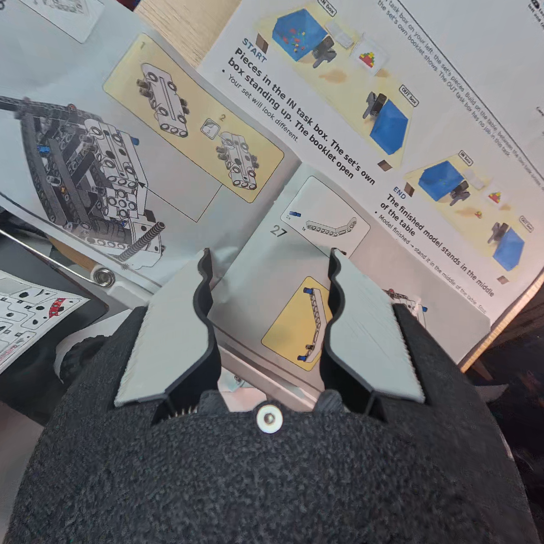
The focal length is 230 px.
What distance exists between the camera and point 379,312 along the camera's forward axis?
87mm

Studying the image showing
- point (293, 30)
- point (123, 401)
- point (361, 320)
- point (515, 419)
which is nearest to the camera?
point (123, 401)

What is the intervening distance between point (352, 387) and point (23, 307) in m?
0.298

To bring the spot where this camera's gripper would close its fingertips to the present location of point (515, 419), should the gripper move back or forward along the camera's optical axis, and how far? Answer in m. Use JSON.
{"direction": "forward", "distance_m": 1.789}

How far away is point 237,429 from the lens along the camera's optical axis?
5.0 centimetres

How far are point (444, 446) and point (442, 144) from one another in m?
0.182

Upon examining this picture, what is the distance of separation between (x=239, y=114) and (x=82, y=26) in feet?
0.295

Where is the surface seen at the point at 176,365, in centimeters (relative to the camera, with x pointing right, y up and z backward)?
(-2.8, -2.8, -6.7)

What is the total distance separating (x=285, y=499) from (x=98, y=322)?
30.3 cm

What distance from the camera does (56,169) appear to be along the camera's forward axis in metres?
0.126

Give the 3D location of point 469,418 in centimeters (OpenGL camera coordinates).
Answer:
(4.8, -3.6, -5.6)

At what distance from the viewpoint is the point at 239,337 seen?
0.509 feet

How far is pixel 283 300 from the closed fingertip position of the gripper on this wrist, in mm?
35

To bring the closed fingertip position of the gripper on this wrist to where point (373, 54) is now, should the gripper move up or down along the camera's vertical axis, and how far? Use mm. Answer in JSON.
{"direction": "up", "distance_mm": 121}

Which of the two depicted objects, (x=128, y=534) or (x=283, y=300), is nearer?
(x=128, y=534)

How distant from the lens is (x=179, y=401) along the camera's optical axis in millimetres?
64

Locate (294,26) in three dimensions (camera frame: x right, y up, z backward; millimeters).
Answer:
(13, 145, -135)

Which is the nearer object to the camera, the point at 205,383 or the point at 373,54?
the point at 205,383

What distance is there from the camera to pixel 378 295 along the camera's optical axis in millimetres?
94

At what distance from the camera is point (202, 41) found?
132 millimetres

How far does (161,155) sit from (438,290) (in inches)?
8.15

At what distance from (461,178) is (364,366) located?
17.0 cm

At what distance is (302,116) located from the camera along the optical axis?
143mm

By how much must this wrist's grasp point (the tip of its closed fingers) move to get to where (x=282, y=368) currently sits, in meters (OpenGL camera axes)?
(0.008, -0.083, -0.010)

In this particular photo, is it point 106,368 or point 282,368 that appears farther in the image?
point 282,368

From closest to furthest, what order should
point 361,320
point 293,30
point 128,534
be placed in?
point 128,534, point 361,320, point 293,30

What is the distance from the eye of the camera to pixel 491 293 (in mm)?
178
